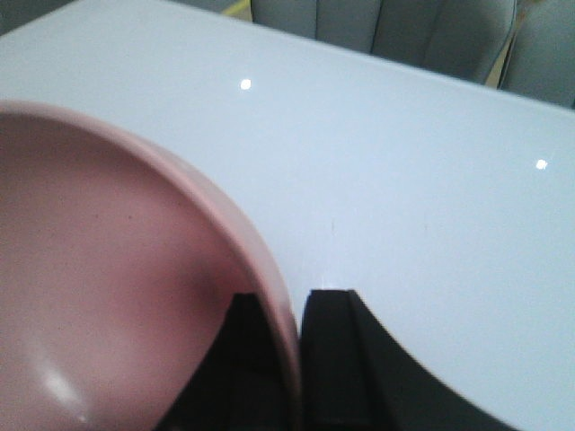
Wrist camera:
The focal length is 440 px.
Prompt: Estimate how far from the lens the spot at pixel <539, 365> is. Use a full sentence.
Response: In camera coordinates, the spot at pixel <539, 365> has a depth of 336 millimetres.

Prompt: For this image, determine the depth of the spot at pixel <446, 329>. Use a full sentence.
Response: The camera sees the spot at pixel <446, 329> at a depth of 357 millimetres.

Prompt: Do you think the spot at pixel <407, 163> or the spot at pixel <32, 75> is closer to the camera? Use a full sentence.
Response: From the camera's viewpoint, the closer of the spot at pixel <407, 163> and the spot at pixel <32, 75> is the spot at pixel <407, 163>.

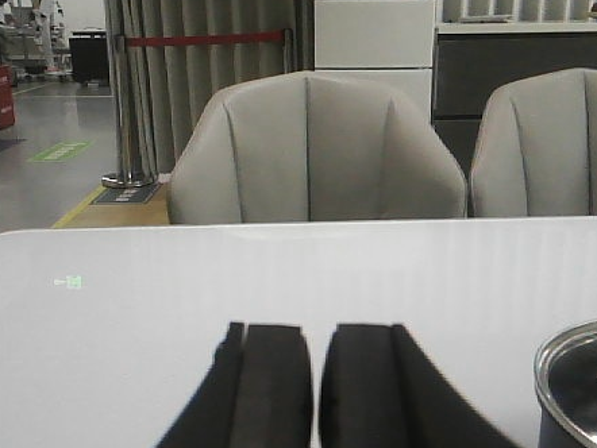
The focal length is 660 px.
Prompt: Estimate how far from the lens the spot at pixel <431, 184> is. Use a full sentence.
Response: In camera coordinates, the spot at pixel <431, 184> has a depth of 1076 millimetres.

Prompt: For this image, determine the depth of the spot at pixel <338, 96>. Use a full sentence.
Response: The camera sees the spot at pixel <338, 96> at a depth of 1159 millimetres.

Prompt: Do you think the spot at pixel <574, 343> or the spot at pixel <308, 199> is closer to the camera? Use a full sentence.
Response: From the camera's viewpoint, the closer of the spot at pixel <574, 343> and the spot at pixel <308, 199> is the spot at pixel <574, 343>.

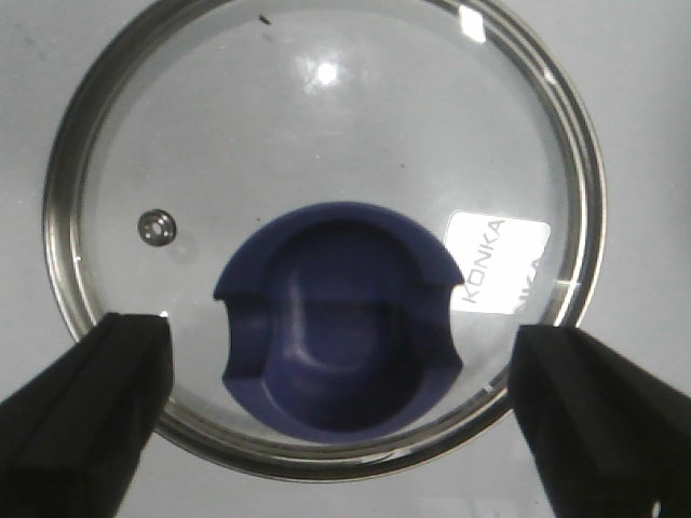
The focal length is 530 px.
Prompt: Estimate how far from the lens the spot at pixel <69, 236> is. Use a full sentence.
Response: In camera coordinates, the spot at pixel <69, 236> has a depth of 167 millimetres.

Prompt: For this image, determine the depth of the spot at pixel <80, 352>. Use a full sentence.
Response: The camera sees the spot at pixel <80, 352> at a depth of 93 millimetres.

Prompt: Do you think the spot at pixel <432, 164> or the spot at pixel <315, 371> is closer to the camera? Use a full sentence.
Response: From the camera's viewpoint, the closer of the spot at pixel <432, 164> and the spot at pixel <315, 371> is the spot at pixel <315, 371>.

